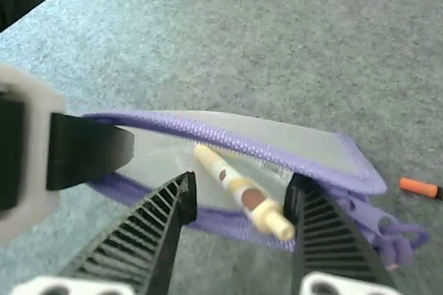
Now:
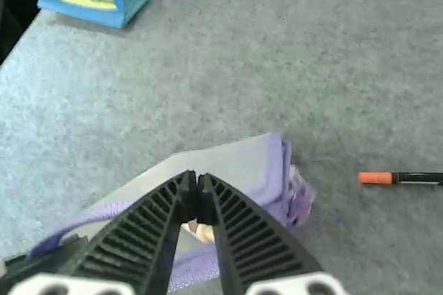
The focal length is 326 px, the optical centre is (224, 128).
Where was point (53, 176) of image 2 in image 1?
[79, 101]
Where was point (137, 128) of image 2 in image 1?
[177, 78]
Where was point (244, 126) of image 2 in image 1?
[288, 103]
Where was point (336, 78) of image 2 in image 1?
[397, 82]
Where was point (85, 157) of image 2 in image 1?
[116, 92]
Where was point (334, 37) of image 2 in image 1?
[403, 44]
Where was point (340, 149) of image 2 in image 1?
[385, 150]
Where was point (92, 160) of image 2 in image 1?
[123, 96]
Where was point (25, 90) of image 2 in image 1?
[75, 17]
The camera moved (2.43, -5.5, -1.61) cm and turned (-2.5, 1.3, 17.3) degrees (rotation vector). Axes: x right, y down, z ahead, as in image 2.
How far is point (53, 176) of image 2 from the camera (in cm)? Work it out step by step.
In image 1: (79, 101)
Lens distortion: small
Corrected for the turn = (79, 101) rotated by (2.5, -1.3, -17.3) degrees = (66, 133)
Shift in y = 133 − 176 = -43 px
Pixels from centre = 133 − 128 = 5 px
Depth = (focal length × move down − pixels from centre × move ahead) ÷ shift = (326 × (-5.5) − 5 × (-1.61)) ÷ (-43) = (-1793 − (-8.05)) ÷ (-43) = -1784.95 ÷ (-43) = 41.5 cm
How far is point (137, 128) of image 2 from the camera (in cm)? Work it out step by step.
In image 1: (177, 78)
Lens distortion: small
Corrected for the turn = (177, 78) rotated by (2.5, -1.3, -17.3) degrees = (154, 81)
Shift in y = 81 − 128 = -47 px
Pixels from centre = 81 − 128 = -47 px
Depth = (focal length × move down − pixels from centre × move ahead) ÷ shift = (326 × (-5.5) − (-47) × (-1.61)) ÷ (-47) = (-1793 − 75.67) ÷ (-47) = -1868.67 ÷ (-47) = 39.8 cm
